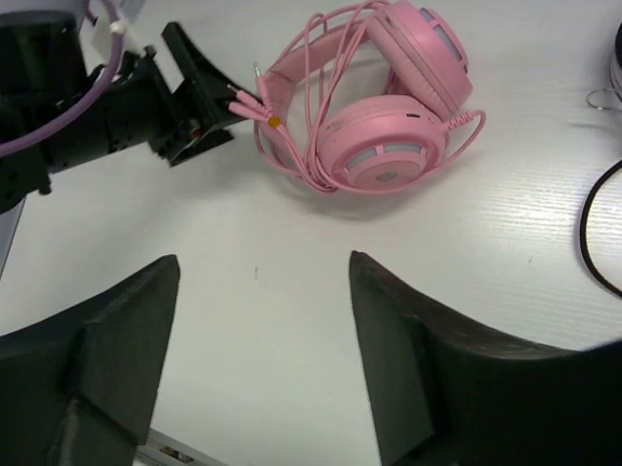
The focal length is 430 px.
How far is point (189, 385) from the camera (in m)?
0.446
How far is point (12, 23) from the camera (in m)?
0.275
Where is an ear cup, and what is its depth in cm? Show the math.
Pixel: (382, 141)
Opposite edges: (323, 163), (440, 122)
Size in the image = sqrt((440 - 323)**2 + (163 - 122)**2) = 124 px
True size ~ 9.4 cm
Distance from the camera = focal length * true size / size in the image = 430 * 9.4 / 124 = 32.6 cm
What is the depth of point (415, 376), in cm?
8.0
